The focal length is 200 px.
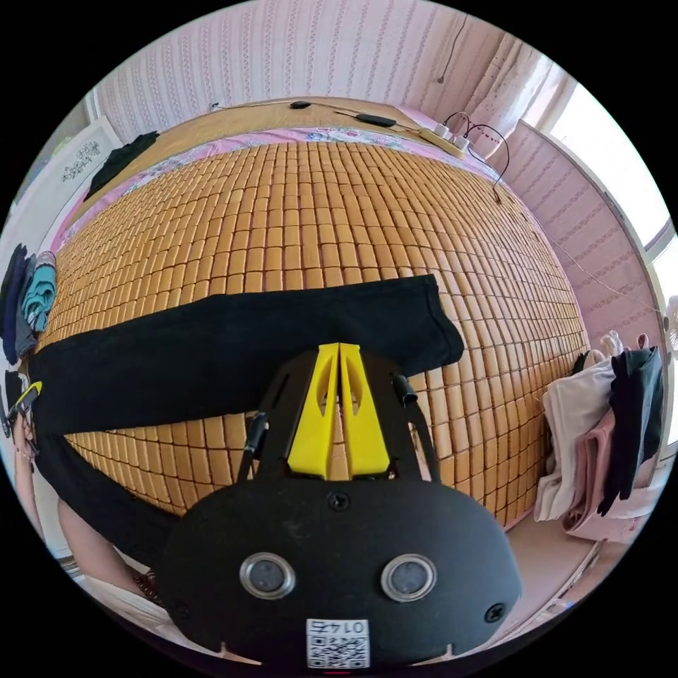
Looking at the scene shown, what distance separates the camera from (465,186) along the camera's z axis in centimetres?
36.8

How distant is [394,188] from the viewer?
310 mm

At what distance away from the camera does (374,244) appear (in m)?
0.26

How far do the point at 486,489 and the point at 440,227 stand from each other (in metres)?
0.42

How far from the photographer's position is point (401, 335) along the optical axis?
8.57 inches

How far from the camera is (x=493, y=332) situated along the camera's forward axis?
0.24 metres

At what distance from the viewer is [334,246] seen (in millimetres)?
253

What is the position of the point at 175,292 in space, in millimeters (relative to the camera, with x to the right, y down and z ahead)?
(-230, -76, 214)

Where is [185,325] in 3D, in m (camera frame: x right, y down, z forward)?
(-0.186, -0.025, 0.195)

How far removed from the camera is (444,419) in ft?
0.68

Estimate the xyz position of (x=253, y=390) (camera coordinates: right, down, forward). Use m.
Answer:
(-0.089, 0.044, 0.189)

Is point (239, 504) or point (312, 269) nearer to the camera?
point (239, 504)

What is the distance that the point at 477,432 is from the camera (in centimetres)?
20.5

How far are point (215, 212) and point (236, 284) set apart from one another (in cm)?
17.7

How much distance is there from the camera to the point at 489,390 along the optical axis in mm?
221

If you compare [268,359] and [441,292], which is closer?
[268,359]

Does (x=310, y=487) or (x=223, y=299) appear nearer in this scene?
(x=310, y=487)

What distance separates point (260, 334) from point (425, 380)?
0.19 metres

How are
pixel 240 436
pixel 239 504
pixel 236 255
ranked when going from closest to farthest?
1. pixel 239 504
2. pixel 240 436
3. pixel 236 255

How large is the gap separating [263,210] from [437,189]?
377mm

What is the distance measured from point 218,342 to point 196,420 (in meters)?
0.09

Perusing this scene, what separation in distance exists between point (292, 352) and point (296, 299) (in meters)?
0.06

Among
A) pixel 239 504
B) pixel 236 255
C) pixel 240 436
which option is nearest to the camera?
pixel 239 504
